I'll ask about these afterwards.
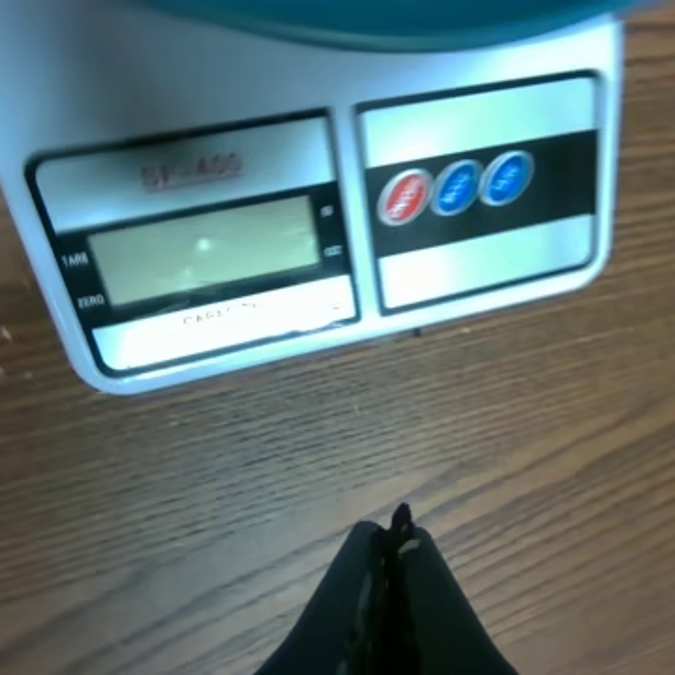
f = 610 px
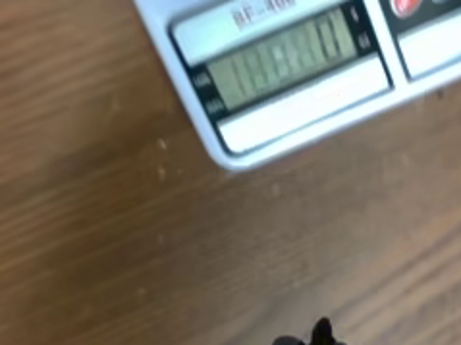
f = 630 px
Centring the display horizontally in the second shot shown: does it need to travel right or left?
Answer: Left.
